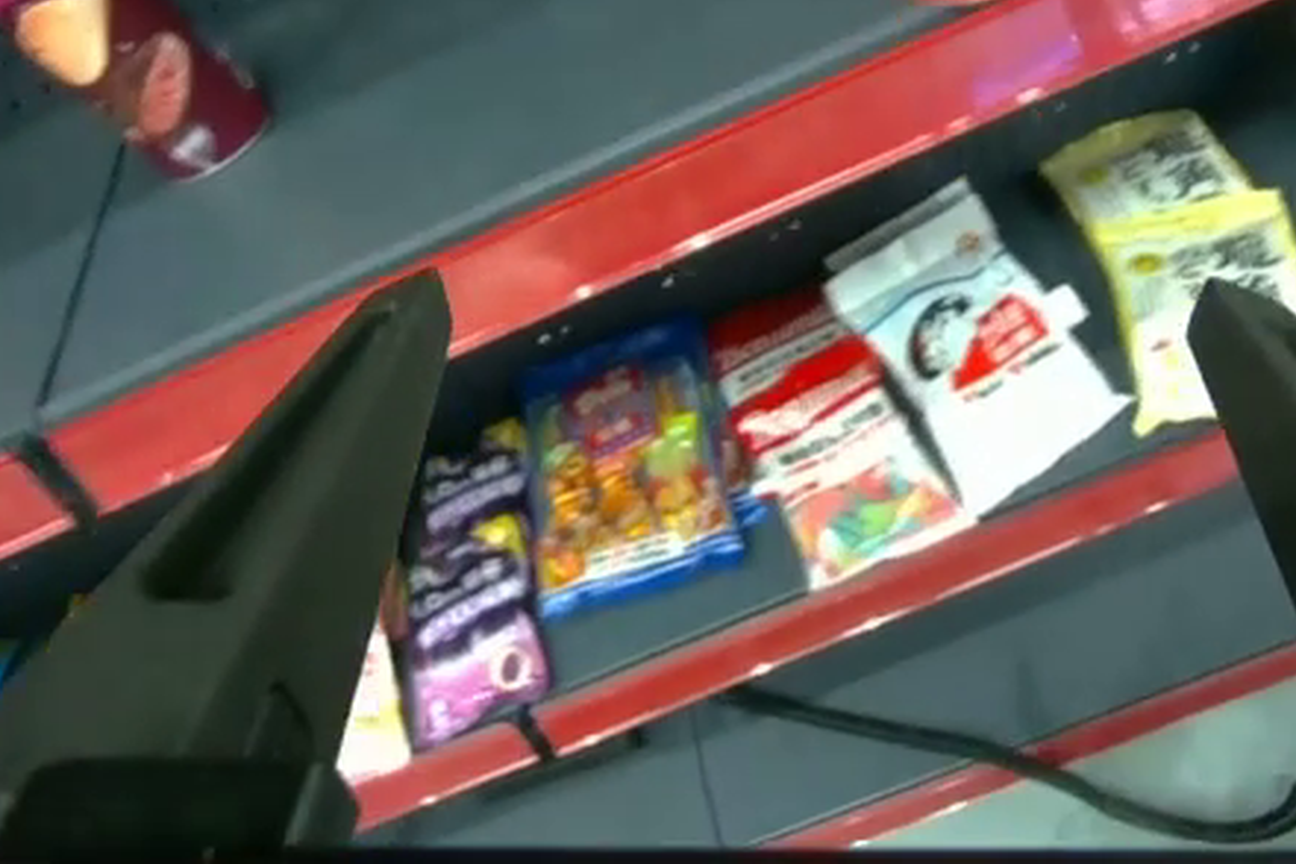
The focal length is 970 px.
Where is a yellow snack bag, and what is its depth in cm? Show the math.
Position in the image: (1150, 163)
Edges: (1057, 191), (1221, 145)
Apparent size = √((1221 - 1057)² + (191 - 145)²) = 170 px
Actual size ≈ 13.0 cm
Distance = focal length · actual size / apparent size = 970 · 13.0 / 170 = 74.2 cm
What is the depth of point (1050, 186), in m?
0.825
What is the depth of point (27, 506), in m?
0.411
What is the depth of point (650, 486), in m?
0.748
